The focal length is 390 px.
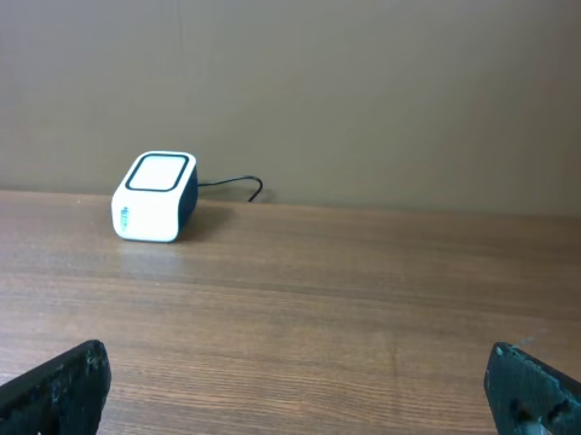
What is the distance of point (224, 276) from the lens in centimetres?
45.3

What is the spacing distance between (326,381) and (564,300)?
29.1 centimetres

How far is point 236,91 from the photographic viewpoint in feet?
1.882

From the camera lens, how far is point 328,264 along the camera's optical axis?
1.567 feet

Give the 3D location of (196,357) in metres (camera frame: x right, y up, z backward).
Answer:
(-0.081, -0.121, -0.342)

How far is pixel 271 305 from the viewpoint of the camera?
16.00 inches

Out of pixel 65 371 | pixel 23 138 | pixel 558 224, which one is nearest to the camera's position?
pixel 65 371

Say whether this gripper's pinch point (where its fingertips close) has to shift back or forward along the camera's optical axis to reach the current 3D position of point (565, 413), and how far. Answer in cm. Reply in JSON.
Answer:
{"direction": "back", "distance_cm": 2.8}

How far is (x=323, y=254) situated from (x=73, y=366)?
426 mm

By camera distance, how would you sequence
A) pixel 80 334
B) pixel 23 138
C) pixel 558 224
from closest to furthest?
1. pixel 80 334
2. pixel 558 224
3. pixel 23 138

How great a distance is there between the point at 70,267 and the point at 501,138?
23.65 inches

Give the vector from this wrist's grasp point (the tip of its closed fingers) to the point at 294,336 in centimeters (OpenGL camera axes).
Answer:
(0.3, -7.7, -27.1)

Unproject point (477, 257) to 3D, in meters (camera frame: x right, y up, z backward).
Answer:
(0.240, -0.052, -0.496)

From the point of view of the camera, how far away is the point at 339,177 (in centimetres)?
61.5

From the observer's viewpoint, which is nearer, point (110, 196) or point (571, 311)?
point (571, 311)

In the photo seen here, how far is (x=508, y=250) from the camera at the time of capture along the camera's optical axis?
0.513 m

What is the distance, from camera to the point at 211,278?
448mm

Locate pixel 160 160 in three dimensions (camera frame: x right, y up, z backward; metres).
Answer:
(-0.184, 0.081, -0.560)

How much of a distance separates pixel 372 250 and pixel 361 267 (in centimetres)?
4.5

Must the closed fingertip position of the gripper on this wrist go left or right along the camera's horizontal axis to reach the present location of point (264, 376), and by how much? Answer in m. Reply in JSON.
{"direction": "left", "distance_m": 0.023}

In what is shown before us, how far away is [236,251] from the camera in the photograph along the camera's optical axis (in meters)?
0.502

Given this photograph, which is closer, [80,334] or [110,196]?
[80,334]

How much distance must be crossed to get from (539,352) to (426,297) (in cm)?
11.2

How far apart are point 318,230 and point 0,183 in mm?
565

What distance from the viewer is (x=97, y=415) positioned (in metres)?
0.092

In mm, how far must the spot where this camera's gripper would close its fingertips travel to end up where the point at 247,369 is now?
255

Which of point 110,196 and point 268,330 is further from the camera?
point 110,196
